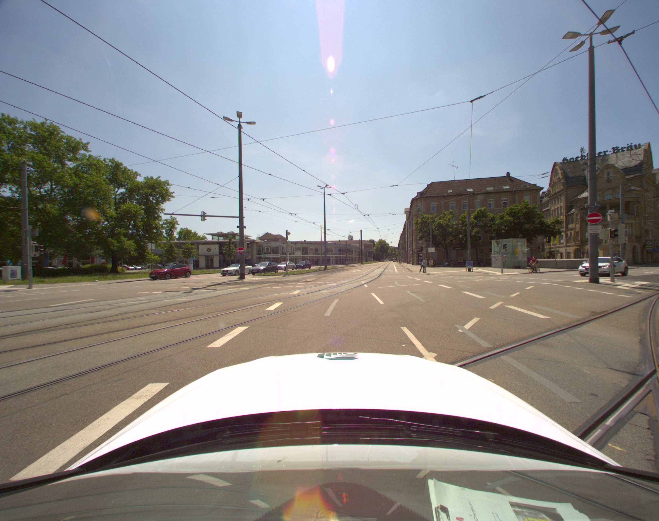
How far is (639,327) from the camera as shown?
531 cm

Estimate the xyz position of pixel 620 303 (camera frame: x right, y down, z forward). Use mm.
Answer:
(9439, 1456, 8137)

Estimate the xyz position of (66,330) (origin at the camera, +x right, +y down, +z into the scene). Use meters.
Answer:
(-6.09, 1.60, 5.61)

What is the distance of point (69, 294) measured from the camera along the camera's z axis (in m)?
12.6

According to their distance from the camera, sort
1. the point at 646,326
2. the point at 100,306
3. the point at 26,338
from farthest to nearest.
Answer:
1. the point at 100,306
2. the point at 646,326
3. the point at 26,338

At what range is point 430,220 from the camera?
4713 centimetres

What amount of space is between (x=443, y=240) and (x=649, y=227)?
50.4 meters

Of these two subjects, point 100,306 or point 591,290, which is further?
point 591,290

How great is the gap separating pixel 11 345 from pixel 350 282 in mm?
14735

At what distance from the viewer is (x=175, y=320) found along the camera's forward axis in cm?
643

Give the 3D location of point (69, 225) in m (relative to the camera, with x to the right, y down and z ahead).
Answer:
(-32.99, -4.08, 30.73)

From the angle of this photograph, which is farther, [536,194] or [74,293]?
[536,194]

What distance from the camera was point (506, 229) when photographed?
144 feet

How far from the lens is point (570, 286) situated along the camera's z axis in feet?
41.2

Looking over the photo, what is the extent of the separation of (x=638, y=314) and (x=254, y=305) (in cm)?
1112

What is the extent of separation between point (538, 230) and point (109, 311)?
57.0 meters

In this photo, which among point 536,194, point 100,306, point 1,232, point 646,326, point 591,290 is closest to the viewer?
point 646,326

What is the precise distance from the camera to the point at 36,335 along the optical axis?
529 centimetres

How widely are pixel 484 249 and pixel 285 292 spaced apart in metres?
53.7

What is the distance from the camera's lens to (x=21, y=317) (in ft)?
23.4

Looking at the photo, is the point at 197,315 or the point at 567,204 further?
the point at 567,204

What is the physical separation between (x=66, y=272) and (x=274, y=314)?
46.3m

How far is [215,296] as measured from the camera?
36.9ft
